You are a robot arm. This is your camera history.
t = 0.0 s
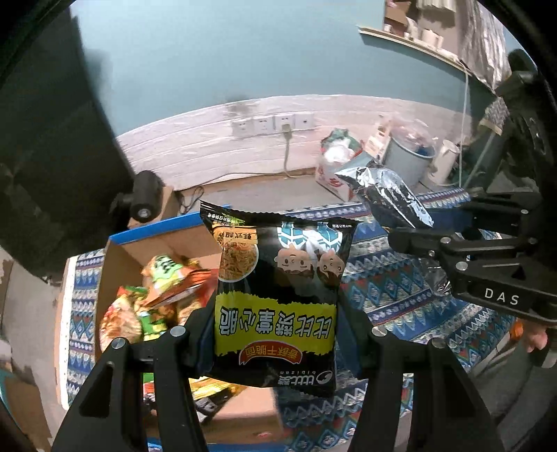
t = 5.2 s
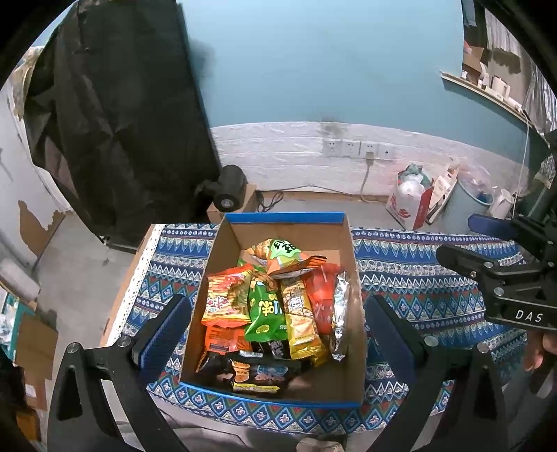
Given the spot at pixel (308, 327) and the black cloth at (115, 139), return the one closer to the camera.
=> The spot at pixel (308, 327)
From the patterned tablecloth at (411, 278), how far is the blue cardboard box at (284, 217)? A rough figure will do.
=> 293 mm
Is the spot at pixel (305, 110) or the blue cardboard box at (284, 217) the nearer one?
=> The blue cardboard box at (284, 217)
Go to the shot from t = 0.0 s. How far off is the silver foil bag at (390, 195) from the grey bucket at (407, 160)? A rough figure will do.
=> 838 mm
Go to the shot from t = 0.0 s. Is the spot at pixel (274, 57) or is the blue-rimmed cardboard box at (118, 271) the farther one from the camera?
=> The spot at pixel (274, 57)
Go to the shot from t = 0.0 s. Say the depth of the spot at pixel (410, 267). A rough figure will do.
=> 349 mm
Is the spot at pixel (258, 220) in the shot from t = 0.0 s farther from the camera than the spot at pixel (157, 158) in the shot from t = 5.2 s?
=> No
